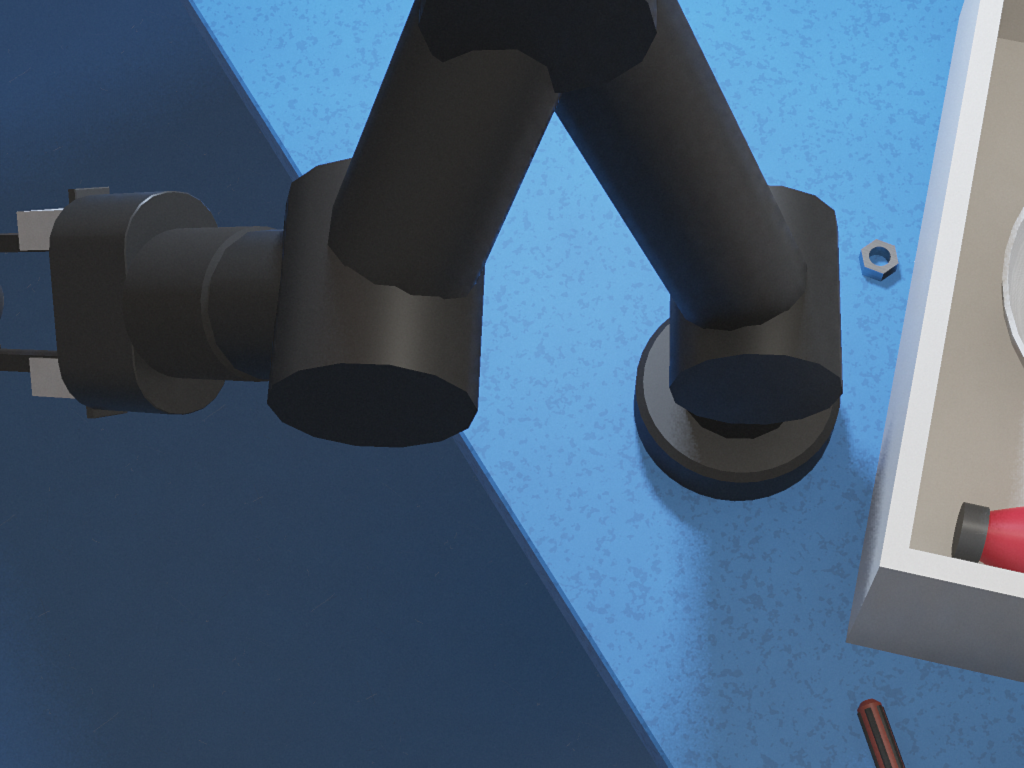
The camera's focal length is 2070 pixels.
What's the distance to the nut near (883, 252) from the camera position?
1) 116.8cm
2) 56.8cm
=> 1)
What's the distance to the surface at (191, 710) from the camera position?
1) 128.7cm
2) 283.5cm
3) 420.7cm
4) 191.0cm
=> 4)
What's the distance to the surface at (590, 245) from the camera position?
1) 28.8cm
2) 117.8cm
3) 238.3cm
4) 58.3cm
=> 2)
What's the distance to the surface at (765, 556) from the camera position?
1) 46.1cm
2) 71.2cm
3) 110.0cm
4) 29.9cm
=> 3)
